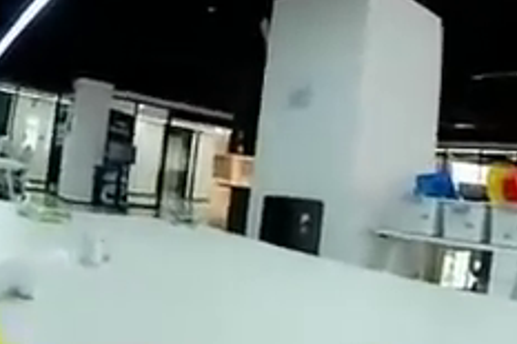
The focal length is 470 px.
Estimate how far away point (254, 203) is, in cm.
356.3
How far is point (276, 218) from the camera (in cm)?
308.1
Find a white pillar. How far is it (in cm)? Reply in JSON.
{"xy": [349, 120], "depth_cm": 301.1}
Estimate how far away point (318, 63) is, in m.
3.349
